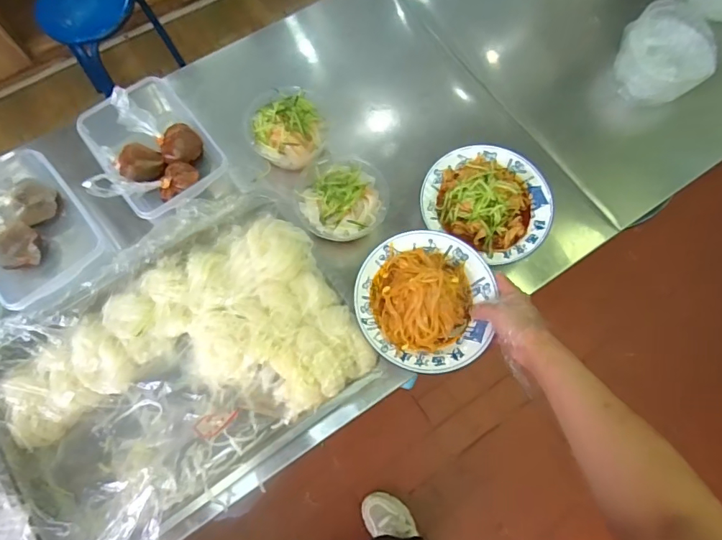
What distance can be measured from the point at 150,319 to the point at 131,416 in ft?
0.44

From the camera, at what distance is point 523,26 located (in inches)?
55.73

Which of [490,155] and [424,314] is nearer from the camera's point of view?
[424,314]

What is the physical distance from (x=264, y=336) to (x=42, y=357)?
11.65 inches

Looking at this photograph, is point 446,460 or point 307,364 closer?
point 307,364

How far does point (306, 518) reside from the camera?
1.31m

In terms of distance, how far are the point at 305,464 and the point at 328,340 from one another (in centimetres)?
84.4

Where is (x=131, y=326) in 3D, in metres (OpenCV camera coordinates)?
(-0.317, 0.078, 0.653)

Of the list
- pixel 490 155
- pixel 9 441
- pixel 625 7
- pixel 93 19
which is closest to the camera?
pixel 9 441

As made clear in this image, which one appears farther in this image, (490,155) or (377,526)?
(377,526)

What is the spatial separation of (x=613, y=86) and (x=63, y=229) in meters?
0.96

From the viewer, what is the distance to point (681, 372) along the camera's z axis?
69.17 inches

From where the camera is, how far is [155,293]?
26.01 inches

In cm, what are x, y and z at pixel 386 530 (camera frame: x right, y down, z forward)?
(6.6, 67.2, 121.4)

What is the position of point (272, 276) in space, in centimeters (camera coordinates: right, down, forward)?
(-12.3, 0.9, 65.5)

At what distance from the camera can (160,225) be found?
0.66 metres

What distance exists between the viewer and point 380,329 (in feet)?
2.10

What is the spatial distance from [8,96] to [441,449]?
6.351ft

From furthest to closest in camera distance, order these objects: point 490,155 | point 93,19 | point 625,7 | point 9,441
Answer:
point 93,19 → point 625,7 → point 490,155 → point 9,441

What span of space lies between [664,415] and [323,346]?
5.627 ft

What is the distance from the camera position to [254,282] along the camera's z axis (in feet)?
2.16

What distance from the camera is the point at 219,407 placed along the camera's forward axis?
65.7 centimetres

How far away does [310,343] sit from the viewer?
2.090ft
